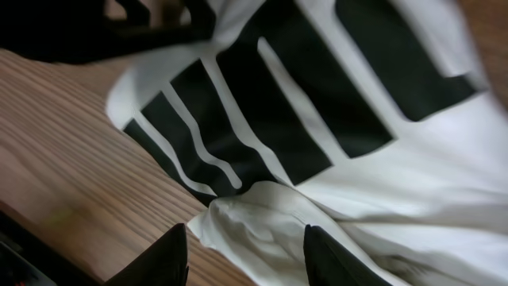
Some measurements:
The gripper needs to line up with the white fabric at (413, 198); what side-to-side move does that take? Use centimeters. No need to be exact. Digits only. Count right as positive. +10
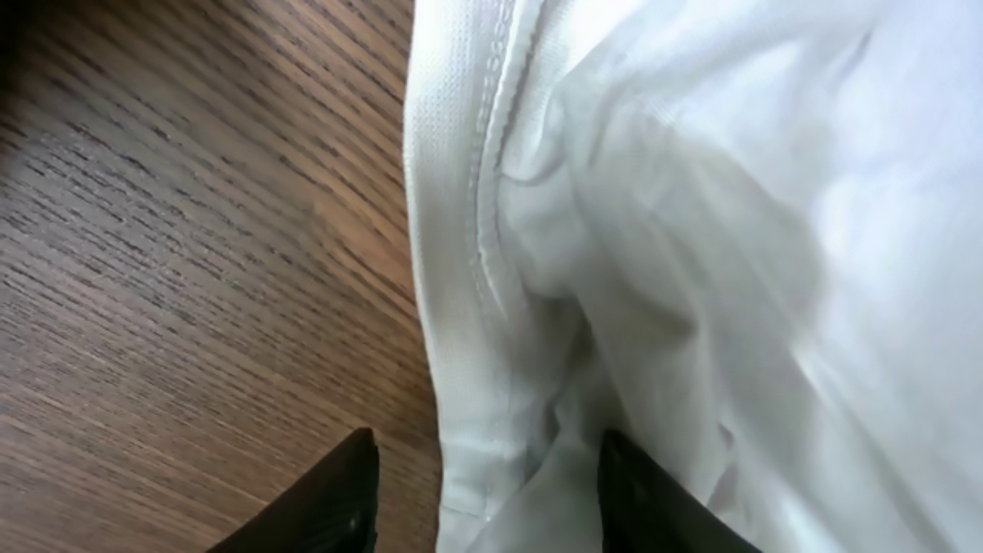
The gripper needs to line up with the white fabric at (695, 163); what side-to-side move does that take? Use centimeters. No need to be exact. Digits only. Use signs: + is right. +4
